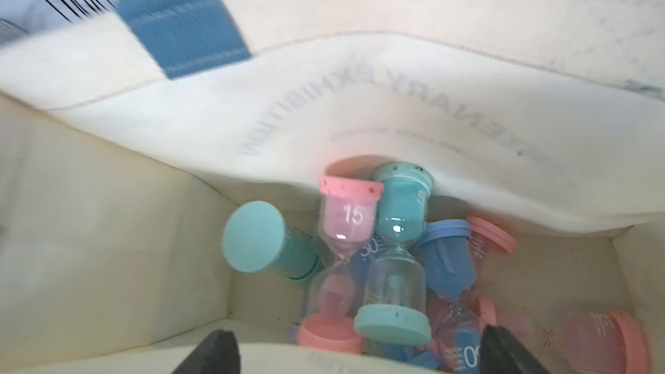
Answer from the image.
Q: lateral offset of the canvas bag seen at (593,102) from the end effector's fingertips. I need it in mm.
I need to move sideways to line up with the canvas bag seen at (593,102), and the move is 83 mm right.
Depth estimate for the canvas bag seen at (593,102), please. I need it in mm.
In camera coordinates, the canvas bag seen at (593,102) has a depth of 123 mm.
